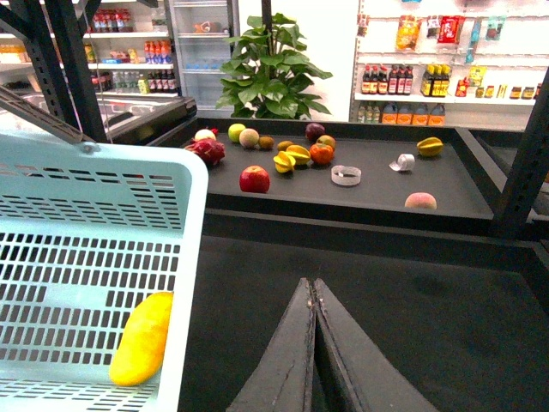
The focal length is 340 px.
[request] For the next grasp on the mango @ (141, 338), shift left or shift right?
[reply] left
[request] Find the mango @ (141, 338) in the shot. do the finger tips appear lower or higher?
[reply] higher
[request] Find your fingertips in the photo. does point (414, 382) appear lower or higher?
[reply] lower
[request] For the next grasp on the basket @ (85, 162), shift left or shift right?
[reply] left
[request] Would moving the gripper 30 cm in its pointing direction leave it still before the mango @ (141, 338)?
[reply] no
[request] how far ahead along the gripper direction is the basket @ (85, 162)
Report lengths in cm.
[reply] 27 cm
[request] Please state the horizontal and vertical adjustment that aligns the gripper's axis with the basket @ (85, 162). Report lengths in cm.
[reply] 22 cm left, then 7 cm down
